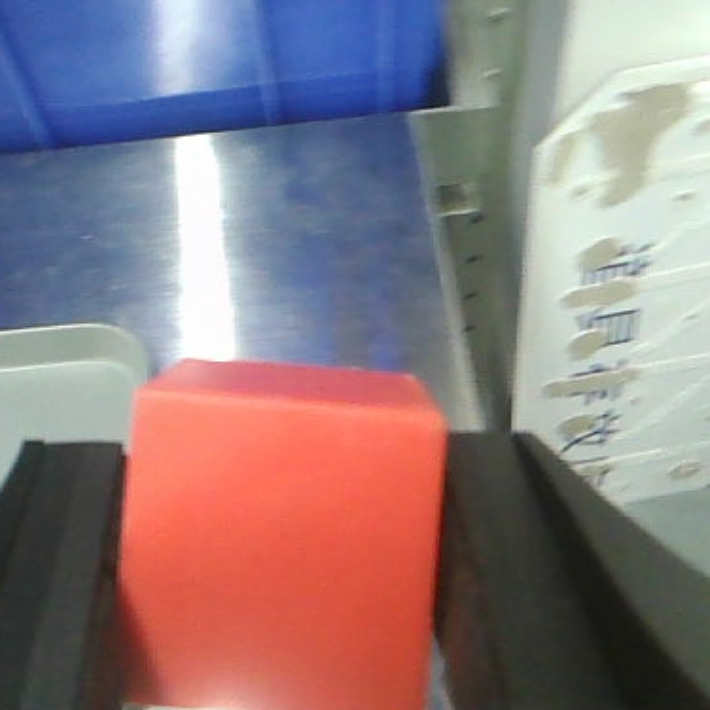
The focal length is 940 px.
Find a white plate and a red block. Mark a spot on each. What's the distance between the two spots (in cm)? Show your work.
White plate: pixel (665, 296), depth ≈ 92.0 cm
Red block: pixel (288, 489), depth ≈ 9.7 cm
Gap in the image plane ≈ 38.0 cm
Depth gap = 92.0 − 9.7 = 82.3 cm
Distance = √(gap in the image plane² + depth gap²) = √(38.0² + 82.3²) = 90.6 cm
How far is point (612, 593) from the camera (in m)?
0.081
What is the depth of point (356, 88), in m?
0.526
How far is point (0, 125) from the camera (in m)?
0.535
